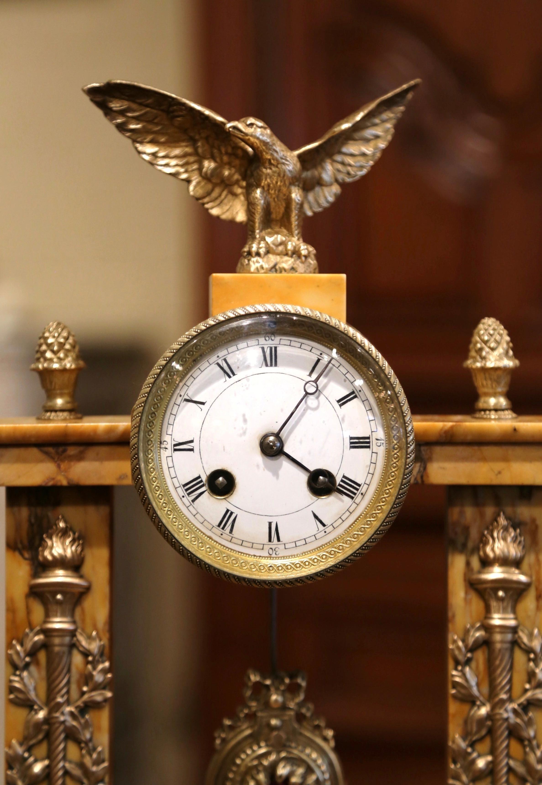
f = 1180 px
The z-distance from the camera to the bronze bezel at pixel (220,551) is 50.2 centimeters.
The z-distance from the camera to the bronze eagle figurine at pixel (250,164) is 55.3 centimeters.
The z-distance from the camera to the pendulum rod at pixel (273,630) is 58.2 centimeters.
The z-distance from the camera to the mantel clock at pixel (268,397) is 50.7 centimeters.
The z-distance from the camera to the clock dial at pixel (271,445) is 50.1 centimeters.
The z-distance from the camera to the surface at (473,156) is 71.3 centimeters.
